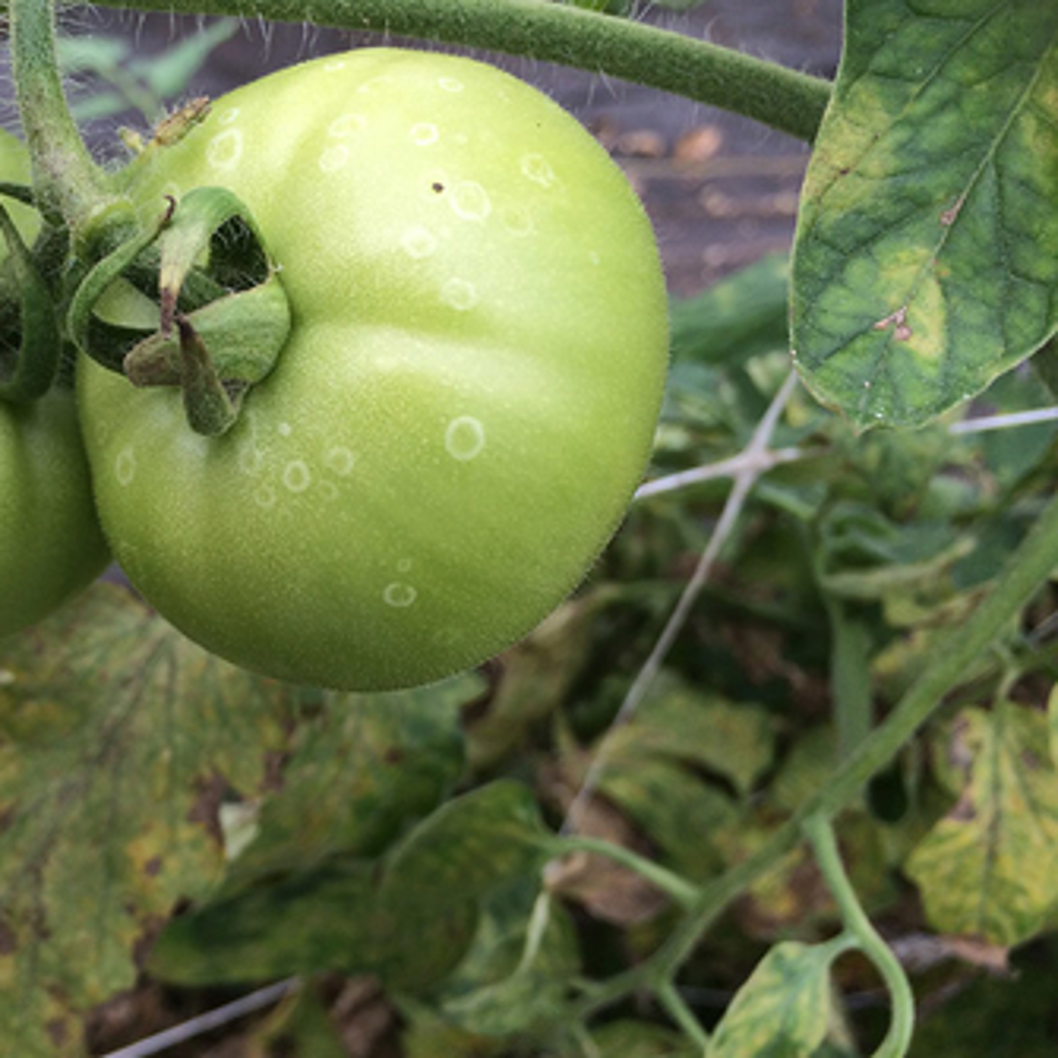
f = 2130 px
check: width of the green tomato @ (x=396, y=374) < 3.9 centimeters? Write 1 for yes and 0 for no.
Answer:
0
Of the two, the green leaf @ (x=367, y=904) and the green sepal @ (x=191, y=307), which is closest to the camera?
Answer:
The green sepal.
